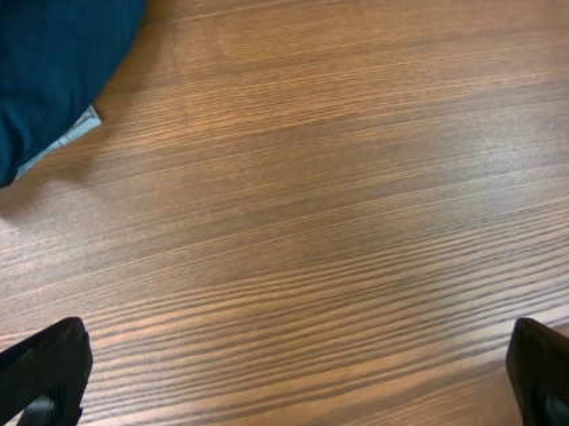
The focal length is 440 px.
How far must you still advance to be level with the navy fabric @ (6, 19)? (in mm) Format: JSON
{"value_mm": 204}
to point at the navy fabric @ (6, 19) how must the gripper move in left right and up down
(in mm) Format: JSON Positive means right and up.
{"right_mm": -178, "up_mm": 49}
